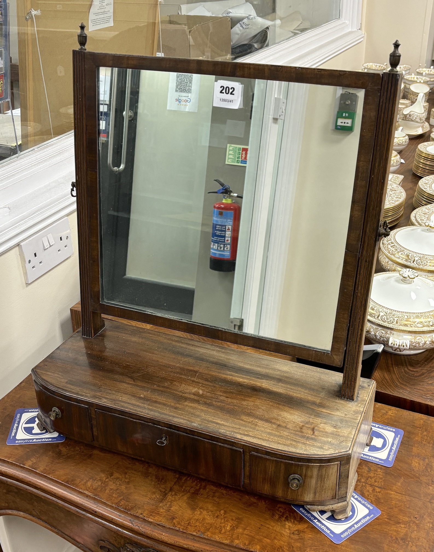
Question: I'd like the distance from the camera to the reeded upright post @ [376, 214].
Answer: 4.0 feet.

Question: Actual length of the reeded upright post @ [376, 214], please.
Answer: 1.8 feet.

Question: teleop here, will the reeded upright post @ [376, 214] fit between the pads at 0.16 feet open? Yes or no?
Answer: Yes.

